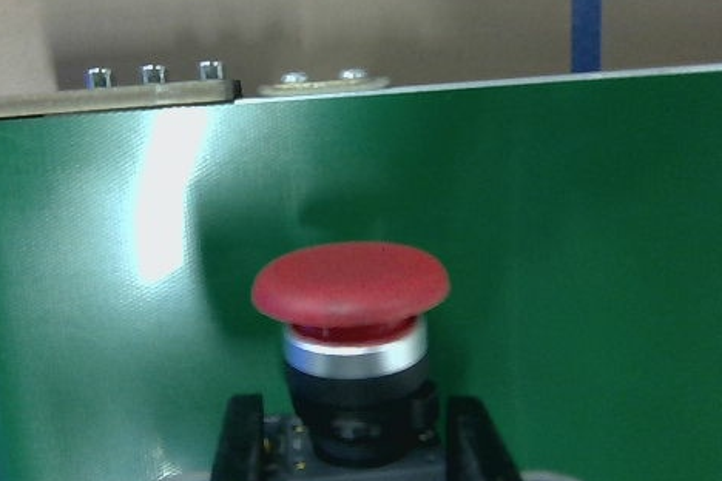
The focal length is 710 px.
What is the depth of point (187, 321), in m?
0.18
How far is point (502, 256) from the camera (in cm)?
17.9
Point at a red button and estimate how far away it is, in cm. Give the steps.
Location: (352, 284)
Edge pixels: (254, 301), (447, 279)
Apparent span = √((447 - 254)² + (301 - 279)²) = 194 px
Physical span ≈ 4.3 cm
Distance = focal length · physical span / apparent span = 710 · 4.3 / 194 = 15.7 cm
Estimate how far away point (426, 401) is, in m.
0.15
